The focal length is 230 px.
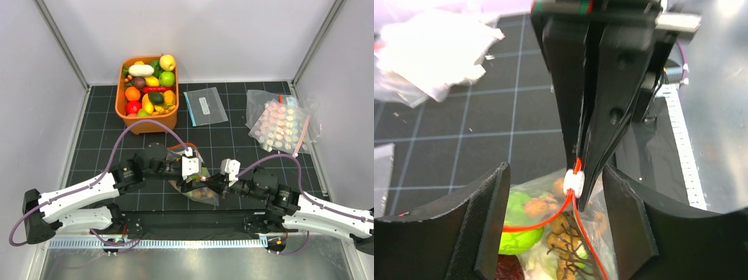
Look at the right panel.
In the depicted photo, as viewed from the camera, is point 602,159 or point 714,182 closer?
point 602,159

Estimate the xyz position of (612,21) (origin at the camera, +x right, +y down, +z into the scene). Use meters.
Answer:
(0.022, -0.053, 0.100)

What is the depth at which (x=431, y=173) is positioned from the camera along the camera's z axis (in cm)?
43.7

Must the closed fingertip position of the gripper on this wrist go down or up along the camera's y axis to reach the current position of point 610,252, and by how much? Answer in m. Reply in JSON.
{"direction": "down", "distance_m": 0.143}

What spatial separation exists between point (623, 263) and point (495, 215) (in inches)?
2.53

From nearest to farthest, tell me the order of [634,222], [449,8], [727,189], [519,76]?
[634,222], [727,189], [519,76], [449,8]

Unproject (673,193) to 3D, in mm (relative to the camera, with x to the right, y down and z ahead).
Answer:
(177, 84, 360)

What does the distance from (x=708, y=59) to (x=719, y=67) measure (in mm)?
28

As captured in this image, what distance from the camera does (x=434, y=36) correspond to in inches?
22.76

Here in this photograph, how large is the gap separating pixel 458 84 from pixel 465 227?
511 millimetres

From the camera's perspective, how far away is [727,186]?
1.160ft

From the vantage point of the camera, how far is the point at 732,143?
37.8 cm

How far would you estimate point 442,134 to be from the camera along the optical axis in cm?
47.1

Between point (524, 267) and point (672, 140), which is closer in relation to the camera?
point (524, 267)

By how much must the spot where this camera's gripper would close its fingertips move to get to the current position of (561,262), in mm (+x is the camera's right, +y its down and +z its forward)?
(4, 159, 182)

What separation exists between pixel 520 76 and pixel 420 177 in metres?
0.288

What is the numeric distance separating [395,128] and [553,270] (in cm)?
44.3

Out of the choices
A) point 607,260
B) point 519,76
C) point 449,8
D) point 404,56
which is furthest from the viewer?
point 449,8

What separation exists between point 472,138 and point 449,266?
0.417 m

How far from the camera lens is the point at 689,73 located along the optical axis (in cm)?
44.4

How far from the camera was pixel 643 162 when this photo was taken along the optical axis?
388 millimetres

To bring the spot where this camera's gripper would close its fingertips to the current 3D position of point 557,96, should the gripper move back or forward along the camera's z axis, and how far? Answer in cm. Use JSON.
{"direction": "back", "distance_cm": 1.9}

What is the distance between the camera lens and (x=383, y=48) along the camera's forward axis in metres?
0.566

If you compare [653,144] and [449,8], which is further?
[449,8]

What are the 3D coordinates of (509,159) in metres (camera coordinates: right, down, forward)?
(-0.097, 0.033, 0.428)

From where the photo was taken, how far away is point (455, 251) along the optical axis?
70 millimetres

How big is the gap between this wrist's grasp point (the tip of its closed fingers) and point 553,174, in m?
0.257
